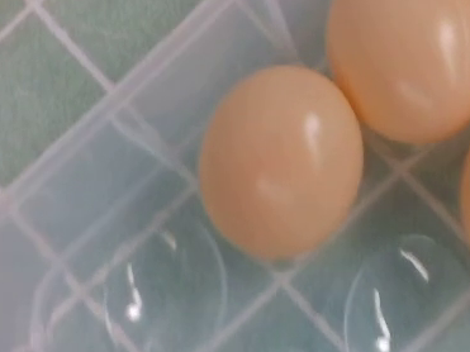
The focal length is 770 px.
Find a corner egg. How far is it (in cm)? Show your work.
Location: (281, 162)
Opposite edges: (239, 246), (324, 76)
Span in the image = √((324 − 239)² + (246 − 76)²) = 190 px
Real span ≈ 4.7 cm
Depth = focal length × real span / span in the image = 770 × 4.7 / 190 = 19.0 cm
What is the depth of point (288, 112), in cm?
18.1
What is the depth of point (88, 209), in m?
0.240
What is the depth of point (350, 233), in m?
0.232
